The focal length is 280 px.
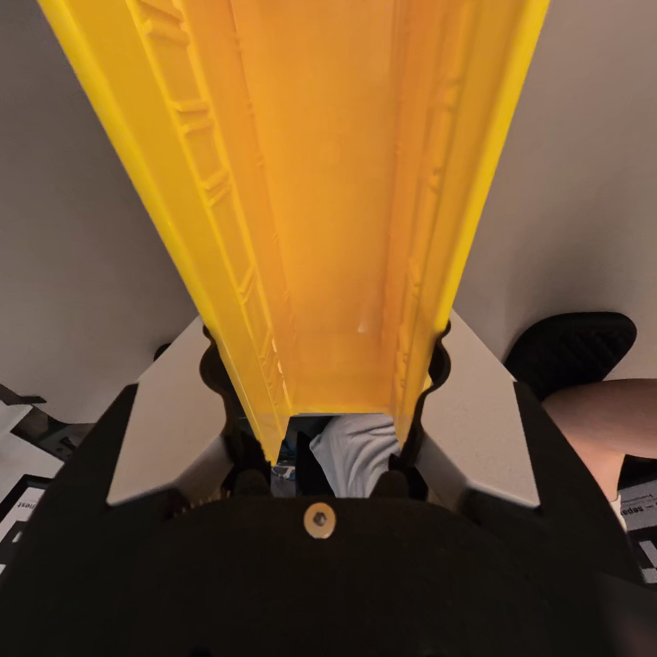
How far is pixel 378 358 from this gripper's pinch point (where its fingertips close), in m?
0.123

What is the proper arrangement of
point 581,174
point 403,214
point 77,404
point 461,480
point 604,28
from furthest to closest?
1. point 77,404
2. point 581,174
3. point 604,28
4. point 403,214
5. point 461,480

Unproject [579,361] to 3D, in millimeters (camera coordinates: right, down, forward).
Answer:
(323, 42, 354)

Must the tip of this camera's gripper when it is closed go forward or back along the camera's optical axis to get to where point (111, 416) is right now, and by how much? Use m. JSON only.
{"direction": "back", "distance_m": 0.078}

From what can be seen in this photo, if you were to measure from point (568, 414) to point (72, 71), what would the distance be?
2.006 ft

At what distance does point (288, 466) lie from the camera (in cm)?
151.7

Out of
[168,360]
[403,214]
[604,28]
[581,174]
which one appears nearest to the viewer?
[168,360]

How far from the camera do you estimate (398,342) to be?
7.04 inches

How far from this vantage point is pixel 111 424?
7.3cm

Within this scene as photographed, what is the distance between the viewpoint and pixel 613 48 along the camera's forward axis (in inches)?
7.20

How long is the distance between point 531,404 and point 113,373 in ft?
1.827

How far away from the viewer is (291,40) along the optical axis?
0.478ft

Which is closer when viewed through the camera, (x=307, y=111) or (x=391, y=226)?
(x=307, y=111)

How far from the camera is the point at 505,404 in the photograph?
0.252 feet

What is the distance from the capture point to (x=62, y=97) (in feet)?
0.706

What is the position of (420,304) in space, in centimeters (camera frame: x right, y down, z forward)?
(4.3, -1.1, 12.7)

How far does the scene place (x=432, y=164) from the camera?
0.106 meters

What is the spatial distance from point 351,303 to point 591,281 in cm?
27.0

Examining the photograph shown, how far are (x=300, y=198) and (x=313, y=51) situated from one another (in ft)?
0.245

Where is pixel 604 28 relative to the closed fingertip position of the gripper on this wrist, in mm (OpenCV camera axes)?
(178, -178, 25)

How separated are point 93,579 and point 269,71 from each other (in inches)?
8.43

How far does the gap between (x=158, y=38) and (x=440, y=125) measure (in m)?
0.094

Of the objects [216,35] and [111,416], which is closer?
[111,416]

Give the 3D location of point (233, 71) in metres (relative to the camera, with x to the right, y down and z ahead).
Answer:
(-0.044, -0.120, 0.128)

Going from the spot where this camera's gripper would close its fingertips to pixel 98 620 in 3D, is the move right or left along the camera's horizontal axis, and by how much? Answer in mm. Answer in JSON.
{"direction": "left", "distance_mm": 33}

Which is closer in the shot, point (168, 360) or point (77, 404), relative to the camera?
point (168, 360)

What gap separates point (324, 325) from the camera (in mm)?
266
